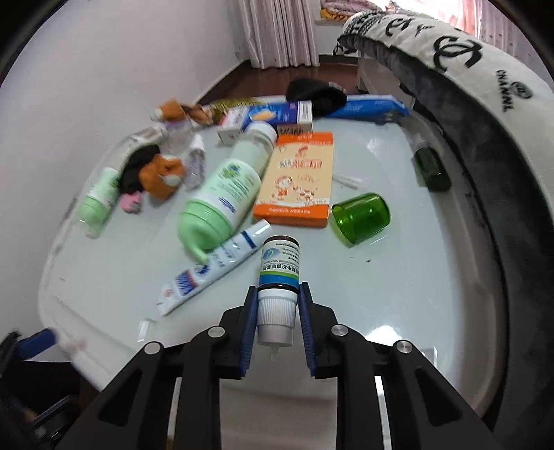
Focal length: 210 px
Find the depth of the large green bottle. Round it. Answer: 16cm
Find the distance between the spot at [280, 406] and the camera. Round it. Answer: 11cm
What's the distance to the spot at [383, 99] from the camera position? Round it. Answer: 22cm
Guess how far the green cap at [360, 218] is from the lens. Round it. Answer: 16cm
